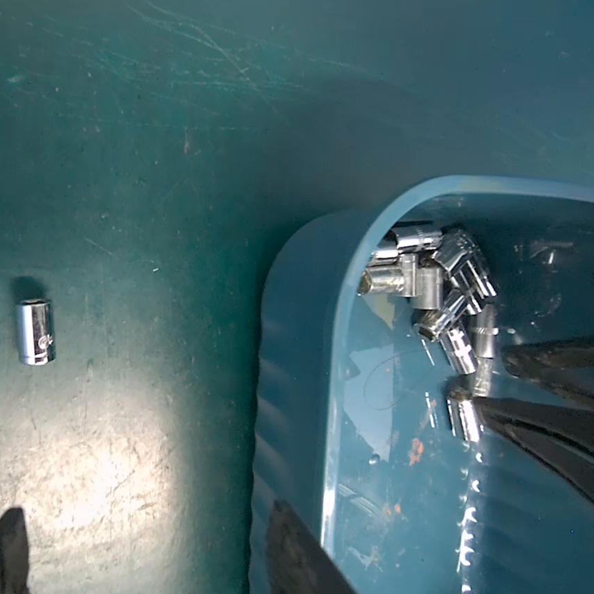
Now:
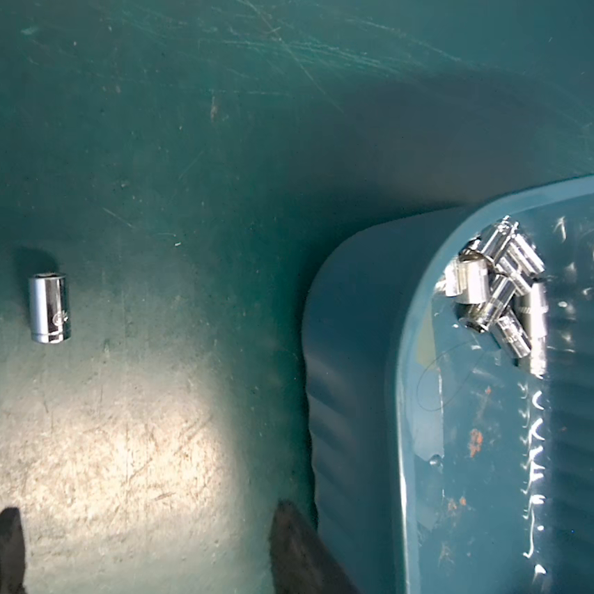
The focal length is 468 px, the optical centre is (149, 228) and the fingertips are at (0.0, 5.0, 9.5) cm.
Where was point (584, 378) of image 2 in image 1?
[524, 401]
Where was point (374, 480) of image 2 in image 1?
[305, 472]
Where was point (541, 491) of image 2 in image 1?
[474, 513]
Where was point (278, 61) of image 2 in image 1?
[247, 99]
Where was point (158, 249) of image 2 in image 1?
[137, 275]
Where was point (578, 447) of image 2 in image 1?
[513, 474]
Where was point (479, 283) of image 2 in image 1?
[434, 291]
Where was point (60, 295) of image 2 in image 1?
[45, 320]
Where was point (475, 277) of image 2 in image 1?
[431, 285]
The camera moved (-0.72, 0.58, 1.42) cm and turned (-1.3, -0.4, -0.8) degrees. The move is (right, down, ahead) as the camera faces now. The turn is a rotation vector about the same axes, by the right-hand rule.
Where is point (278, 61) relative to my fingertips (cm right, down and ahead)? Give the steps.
In image 1: (247, 99)
Lens distortion: small, but non-square pixels can throw off triangulation
Depth by eye: about 18.2 cm
Right of the camera: about 5.0 cm
Down from the camera: about -6.1 cm
From the fingertips = (right, down, depth) - fingertips = (5.0, -6.1, 18.2) - (0.0, 5.0, 9.5) = (5.0, -11.1, 8.7) cm
Between the fingers? no
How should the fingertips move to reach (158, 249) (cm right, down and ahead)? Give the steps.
In image 1: (137, 275)
Lens distortion: small
Corrected for the turn = (137, 275) rotated by (1.3, 0.4, 0.8) degrees = (140, 264)
Disparity in x = 140 - 158 = -18 px
Pixels from centre = 140 - 149 = -9 px
Depth = (focal length * move right - pixels from centre * move ahead) / disparity = (468 * (-0.72) - (-9) * 1.42) / (-18) = (-336.96 - (-12.78)) / (-18) = -324.18 / (-18) = 18.0 cm
Right of the camera = (x - centre x) * depth / focal length = (158 - 149) * 18.0 / 468 = 0.3 cm
Down from the camera = (y - centre y) * depth / focal length = (249 - 228) * 18.0 / 468 = 0.8 cm
From the fingertips = (right, down, depth) - fingertips = (0.3, 0.8, 18.0) - (0.0, 5.0, 9.5) = (0.3, -4.2, 8.5) cm
Between the fingers? no
